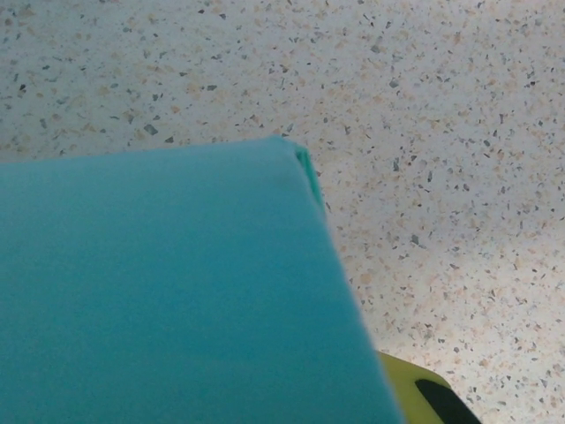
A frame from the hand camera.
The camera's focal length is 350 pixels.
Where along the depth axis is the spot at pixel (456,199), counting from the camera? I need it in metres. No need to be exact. It's 0.15 m away.
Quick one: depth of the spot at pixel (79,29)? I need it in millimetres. Depth: 126 mm.
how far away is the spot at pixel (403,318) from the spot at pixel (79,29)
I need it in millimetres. My estimate is 164 mm.
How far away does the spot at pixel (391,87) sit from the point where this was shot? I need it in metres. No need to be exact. I'd estimate 0.15 m.
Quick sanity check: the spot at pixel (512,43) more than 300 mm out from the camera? nope
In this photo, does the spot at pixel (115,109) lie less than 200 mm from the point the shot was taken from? yep
